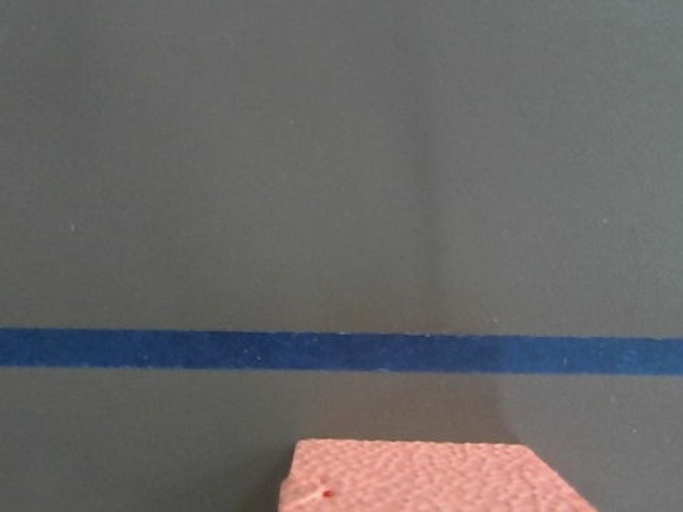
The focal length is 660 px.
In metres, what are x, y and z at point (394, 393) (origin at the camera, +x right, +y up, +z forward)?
(0.014, -0.036, 0.173)

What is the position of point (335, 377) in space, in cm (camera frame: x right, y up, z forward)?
(-0.2, -3.1, 17.3)

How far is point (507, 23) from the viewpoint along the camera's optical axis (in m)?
0.177

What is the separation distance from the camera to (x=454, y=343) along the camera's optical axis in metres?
0.173

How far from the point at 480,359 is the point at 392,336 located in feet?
0.078

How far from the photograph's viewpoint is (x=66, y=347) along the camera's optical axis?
6.78 inches

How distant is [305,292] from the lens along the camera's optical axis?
0.173 meters

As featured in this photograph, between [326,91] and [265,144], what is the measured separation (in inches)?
0.85

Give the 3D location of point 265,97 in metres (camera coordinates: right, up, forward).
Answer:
(-0.020, 0.042, 0.175)

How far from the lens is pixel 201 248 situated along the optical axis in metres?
0.174

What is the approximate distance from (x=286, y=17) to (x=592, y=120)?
0.285ft

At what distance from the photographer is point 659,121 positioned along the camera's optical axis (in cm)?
17.6

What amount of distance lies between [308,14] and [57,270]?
94 mm

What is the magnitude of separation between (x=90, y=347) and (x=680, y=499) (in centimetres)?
15.8

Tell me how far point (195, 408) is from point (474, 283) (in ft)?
0.259

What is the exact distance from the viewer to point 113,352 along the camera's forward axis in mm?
172

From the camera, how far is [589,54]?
6.95 inches

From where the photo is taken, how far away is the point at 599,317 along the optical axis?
0.174 m
